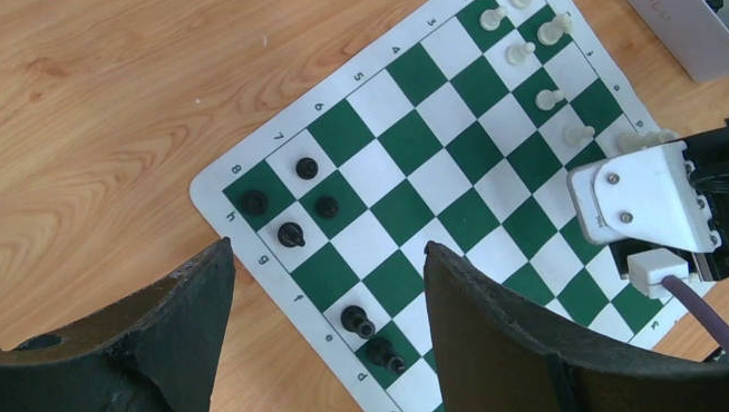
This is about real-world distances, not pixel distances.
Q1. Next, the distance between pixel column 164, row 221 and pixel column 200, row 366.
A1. 0.233 m

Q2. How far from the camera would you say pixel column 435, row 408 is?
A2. 0.365 m

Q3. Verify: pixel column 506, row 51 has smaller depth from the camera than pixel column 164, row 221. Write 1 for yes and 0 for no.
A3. 0

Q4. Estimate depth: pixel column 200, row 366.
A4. 0.108 m

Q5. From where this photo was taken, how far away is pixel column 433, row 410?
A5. 0.364 m

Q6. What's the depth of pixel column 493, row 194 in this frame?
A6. 0.379 m

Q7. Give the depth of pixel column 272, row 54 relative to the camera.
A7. 0.339 m

